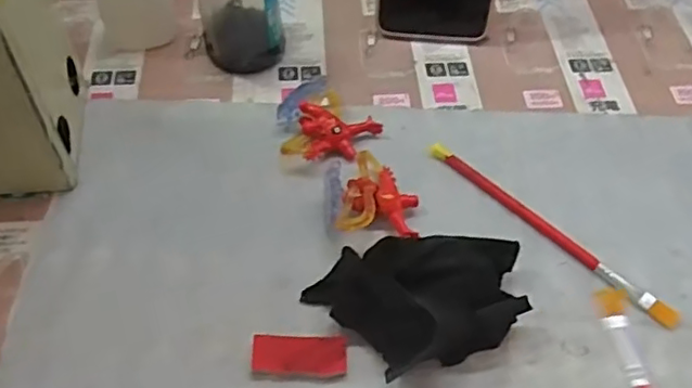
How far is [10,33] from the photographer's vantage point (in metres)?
0.286

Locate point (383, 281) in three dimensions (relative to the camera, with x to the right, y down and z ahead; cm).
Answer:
(1.7, 4.1, 30.6)

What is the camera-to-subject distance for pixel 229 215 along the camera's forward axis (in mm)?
354

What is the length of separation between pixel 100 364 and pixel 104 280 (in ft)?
0.146

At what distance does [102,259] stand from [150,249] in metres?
0.024

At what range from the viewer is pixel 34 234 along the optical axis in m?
0.347

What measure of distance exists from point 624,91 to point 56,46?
341 millimetres

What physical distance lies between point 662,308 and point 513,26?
221mm

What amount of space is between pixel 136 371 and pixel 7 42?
6.12 inches

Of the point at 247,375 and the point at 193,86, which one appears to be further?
the point at 193,86

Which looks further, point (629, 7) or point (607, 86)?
point (629, 7)

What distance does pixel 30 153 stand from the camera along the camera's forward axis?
0.336 metres

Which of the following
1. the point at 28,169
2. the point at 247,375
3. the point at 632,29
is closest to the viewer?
the point at 247,375

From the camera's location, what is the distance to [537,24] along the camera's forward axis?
458 millimetres

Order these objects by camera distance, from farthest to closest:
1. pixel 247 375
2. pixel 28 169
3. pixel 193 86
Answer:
pixel 193 86, pixel 28 169, pixel 247 375

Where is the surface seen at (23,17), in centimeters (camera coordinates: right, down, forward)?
(-14.9, -8.1, 30.4)

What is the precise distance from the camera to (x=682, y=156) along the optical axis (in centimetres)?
38.7

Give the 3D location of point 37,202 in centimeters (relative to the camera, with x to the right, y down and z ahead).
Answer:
(-16.8, 0.4, 35.9)

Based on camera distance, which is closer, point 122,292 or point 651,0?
point 122,292

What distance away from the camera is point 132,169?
1.206 feet

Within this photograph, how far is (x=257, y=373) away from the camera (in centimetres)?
30.0

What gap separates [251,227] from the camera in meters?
0.351

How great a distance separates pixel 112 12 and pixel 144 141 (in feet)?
0.326
